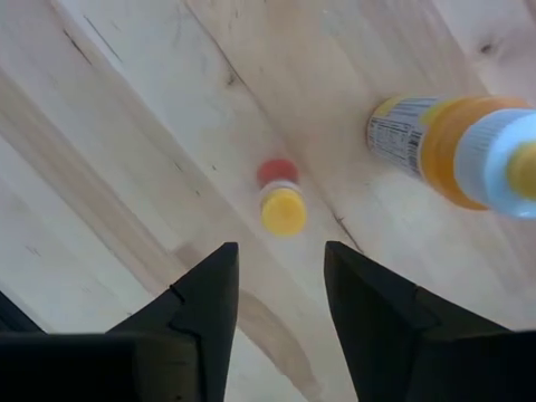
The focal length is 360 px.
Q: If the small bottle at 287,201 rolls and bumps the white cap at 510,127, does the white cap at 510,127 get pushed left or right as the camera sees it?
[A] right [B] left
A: A
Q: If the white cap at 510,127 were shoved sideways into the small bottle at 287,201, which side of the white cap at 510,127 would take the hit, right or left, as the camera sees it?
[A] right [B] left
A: B
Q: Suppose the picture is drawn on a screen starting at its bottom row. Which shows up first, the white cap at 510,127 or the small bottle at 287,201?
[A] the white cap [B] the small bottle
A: B
